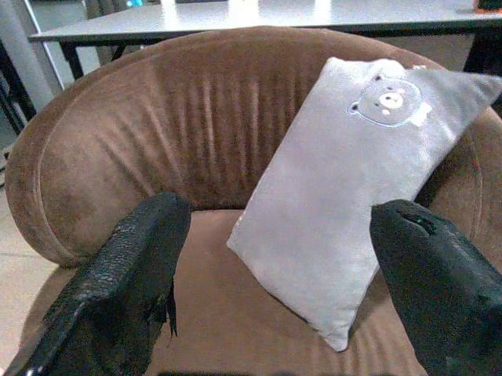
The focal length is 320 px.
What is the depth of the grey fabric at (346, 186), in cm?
46.7
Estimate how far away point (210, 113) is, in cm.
66.0
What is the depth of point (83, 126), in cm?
59.0
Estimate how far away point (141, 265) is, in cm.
6.7
